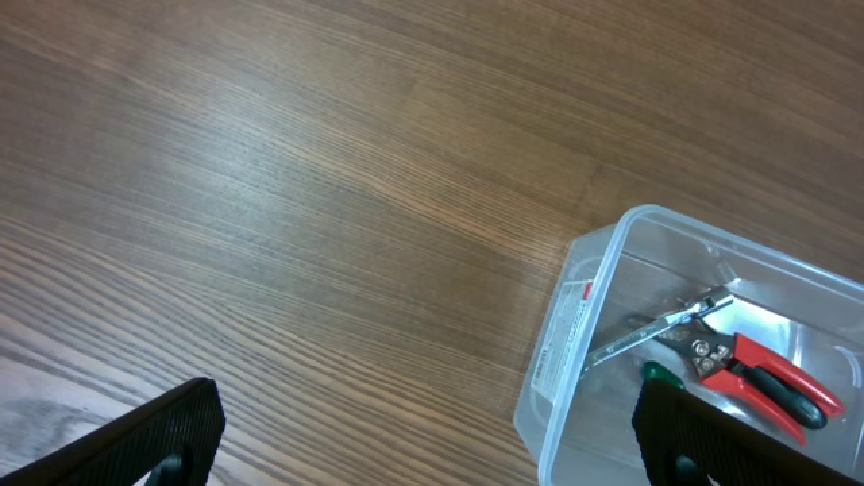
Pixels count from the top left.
Q: quick check: the container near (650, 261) left or right of the tool tip
A: right
Q: Please estimate how far the container lies ahead of the gripper tips along its pointing axis. [centimeters] Number only.
A: 24.3
